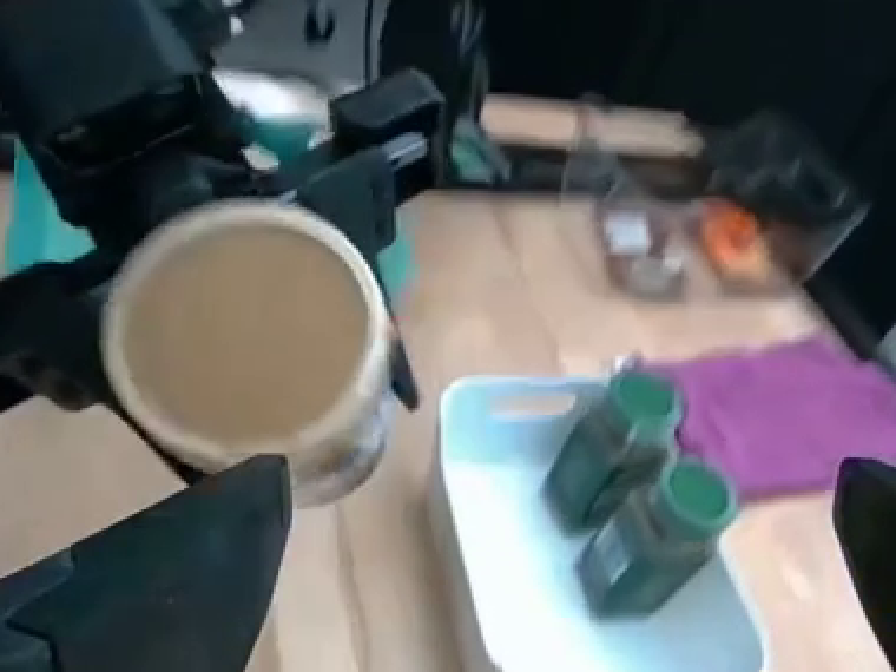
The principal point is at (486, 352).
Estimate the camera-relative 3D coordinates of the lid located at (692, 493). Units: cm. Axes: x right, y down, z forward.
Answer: 10.4, 7.1, 39.2
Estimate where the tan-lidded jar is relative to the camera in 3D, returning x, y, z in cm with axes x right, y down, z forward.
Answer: -5.5, -0.7, 17.3
